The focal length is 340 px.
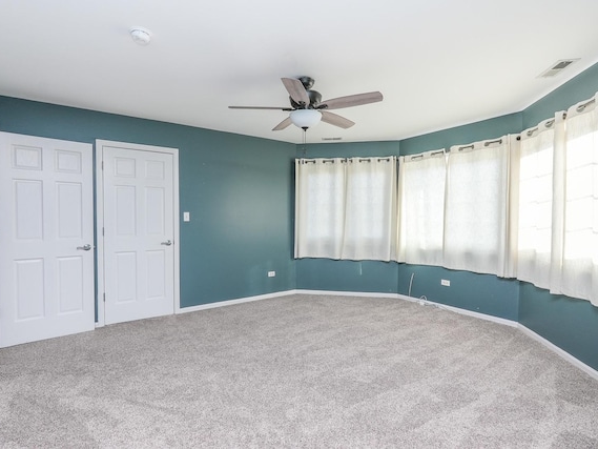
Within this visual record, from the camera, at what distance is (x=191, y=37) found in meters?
2.30

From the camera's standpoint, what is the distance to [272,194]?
5.35m

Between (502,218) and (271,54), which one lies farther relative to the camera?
(502,218)

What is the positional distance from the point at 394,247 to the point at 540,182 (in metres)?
2.21

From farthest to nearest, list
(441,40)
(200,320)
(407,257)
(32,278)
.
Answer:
(407,257) > (200,320) > (32,278) > (441,40)

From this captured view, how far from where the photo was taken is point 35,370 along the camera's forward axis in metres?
2.76

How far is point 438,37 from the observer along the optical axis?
2.30 m

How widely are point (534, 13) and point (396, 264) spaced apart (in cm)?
379

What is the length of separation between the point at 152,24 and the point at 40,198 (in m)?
2.35

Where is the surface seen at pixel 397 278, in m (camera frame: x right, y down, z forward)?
(1.53, 0.83, 5.34)

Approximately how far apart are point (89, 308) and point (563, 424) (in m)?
4.24

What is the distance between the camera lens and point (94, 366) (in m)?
2.84

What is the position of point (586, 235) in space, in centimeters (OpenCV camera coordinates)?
(224, 8, 270)

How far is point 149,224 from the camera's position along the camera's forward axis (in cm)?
421

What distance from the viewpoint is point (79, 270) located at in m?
3.69

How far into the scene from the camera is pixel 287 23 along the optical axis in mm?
2136

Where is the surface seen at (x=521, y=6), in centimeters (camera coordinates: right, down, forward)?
(128, -125, 198)

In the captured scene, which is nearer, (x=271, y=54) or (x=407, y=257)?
(x=271, y=54)

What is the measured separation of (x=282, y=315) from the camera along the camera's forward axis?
171 inches

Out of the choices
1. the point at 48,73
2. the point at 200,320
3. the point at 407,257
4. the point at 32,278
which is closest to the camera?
the point at 48,73

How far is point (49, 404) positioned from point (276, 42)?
9.44 ft

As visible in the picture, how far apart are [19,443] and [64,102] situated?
313cm

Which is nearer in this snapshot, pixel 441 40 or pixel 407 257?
pixel 441 40
